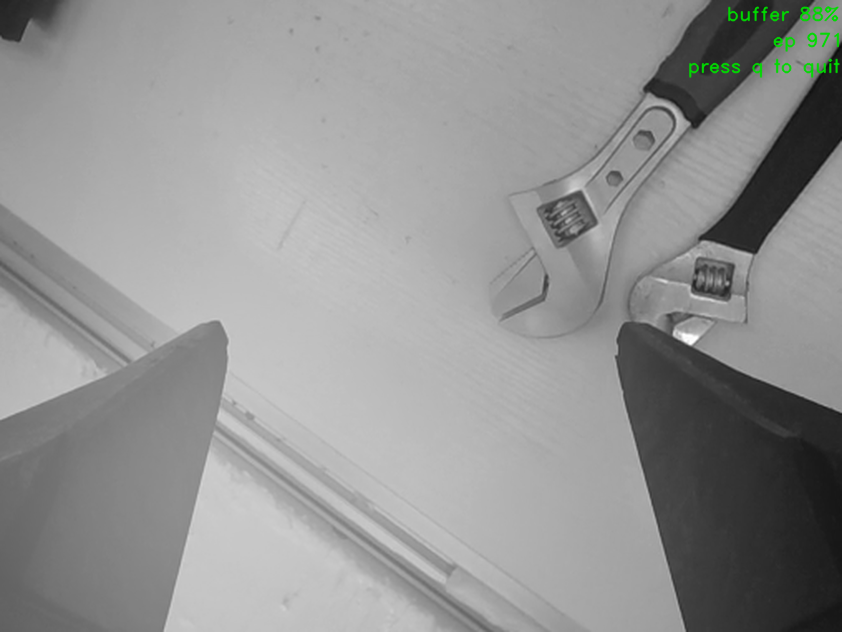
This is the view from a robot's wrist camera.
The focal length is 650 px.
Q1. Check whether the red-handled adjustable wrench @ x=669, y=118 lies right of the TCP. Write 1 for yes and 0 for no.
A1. 1

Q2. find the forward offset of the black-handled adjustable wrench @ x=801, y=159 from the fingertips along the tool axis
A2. 12.3cm

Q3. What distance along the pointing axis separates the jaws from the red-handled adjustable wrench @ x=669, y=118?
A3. 14.3cm

